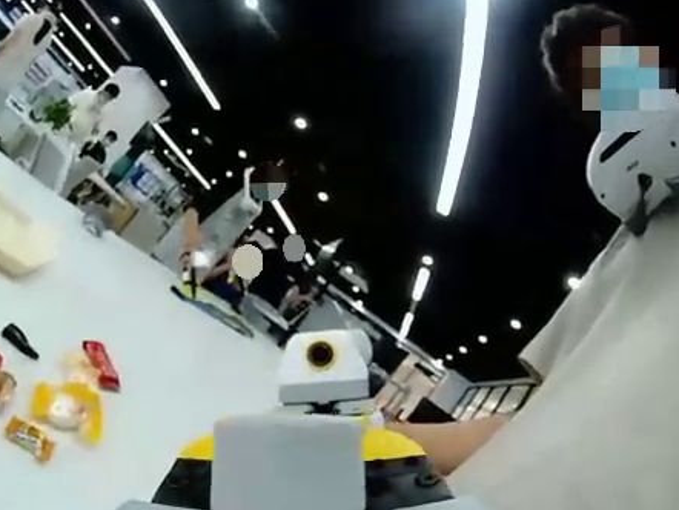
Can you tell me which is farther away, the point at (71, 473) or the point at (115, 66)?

The point at (115, 66).

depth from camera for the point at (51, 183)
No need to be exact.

Approx. 0.8 meters.

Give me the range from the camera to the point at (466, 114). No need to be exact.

Approx. 1.8 meters.

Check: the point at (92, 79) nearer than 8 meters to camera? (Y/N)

Y.

